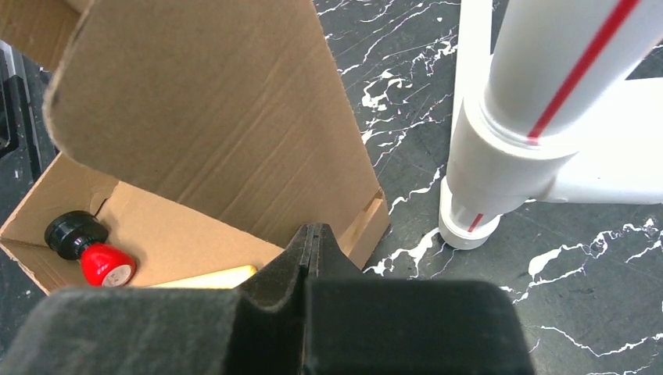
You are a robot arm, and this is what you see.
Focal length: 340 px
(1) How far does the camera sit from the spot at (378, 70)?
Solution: Its depth is about 31.0 cm.
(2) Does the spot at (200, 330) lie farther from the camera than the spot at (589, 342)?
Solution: no
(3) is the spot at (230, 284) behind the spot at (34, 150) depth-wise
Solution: no
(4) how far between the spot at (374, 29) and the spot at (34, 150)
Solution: About 41.1 cm.
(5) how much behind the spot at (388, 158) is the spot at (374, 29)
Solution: The gap is 4.7 cm.
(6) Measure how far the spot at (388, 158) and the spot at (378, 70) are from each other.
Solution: The distance is about 8.9 cm.
